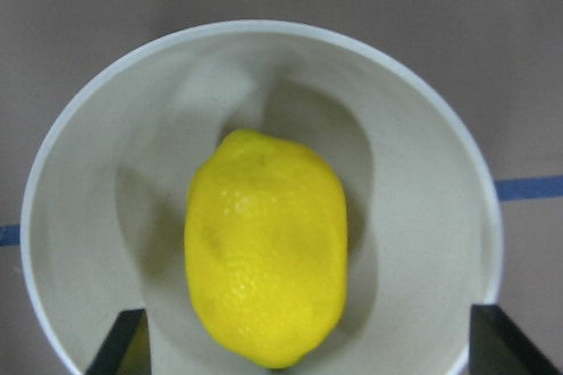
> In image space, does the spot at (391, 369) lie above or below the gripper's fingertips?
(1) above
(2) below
2
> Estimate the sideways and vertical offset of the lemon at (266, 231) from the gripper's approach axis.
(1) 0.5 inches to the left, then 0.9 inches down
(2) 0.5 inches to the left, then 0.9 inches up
2
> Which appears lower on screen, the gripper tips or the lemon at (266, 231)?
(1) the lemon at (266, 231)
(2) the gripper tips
2
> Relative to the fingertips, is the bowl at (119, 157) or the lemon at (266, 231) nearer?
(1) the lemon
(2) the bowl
1
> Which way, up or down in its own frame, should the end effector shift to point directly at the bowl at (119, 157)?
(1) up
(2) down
1
